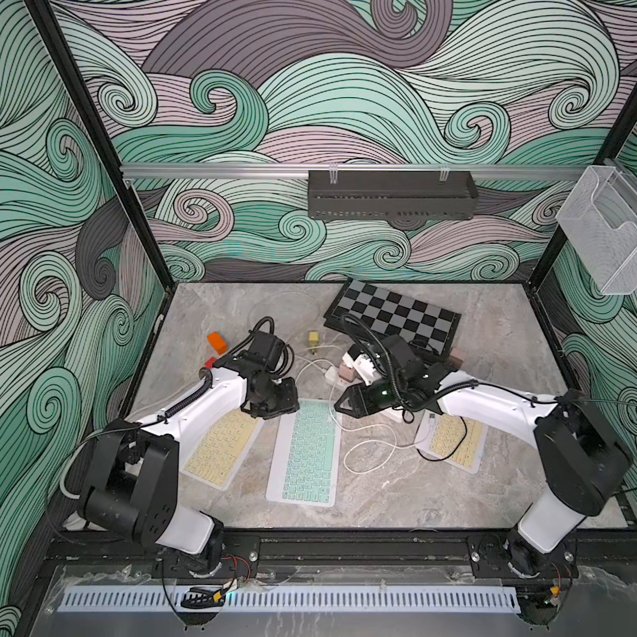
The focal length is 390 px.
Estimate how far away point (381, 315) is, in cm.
110.5
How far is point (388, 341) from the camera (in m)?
0.728
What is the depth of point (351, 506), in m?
0.816
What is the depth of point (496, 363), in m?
1.049
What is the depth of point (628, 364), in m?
0.897
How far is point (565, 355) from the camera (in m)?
1.125
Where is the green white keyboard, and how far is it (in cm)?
(304, 470), 85.5 cm
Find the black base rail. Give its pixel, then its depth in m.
(603, 550), 0.777 m
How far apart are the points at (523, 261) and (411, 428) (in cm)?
67.9
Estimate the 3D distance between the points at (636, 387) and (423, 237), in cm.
64.4
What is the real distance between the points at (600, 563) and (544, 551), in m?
0.238
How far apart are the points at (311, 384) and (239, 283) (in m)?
0.449
